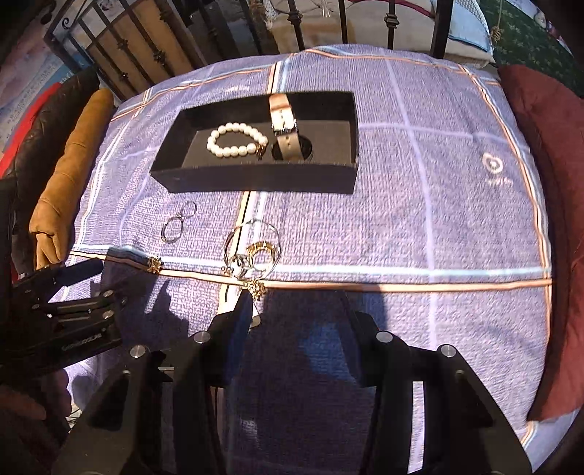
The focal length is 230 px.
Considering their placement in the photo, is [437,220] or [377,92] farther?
[377,92]

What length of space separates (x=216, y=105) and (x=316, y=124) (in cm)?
11.4

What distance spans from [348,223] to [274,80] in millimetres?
228

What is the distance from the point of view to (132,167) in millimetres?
256

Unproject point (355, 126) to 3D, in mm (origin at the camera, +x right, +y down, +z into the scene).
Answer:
(54, -91, 165)

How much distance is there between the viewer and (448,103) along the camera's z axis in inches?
7.50

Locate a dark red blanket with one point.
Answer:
(548, 183)

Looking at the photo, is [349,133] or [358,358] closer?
[358,358]

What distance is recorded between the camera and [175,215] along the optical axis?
215 mm

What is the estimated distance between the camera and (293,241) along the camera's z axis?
0.183 meters

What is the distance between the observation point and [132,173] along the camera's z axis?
0.251m

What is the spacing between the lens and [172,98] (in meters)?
0.300

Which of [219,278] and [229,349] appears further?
[219,278]

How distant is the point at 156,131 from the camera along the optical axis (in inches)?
10.74

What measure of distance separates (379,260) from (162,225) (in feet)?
0.697

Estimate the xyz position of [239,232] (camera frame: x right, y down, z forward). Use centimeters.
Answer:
(-4.5, -0.4, 19.5)

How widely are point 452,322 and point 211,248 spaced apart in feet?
0.699

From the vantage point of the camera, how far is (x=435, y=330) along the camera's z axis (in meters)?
0.131
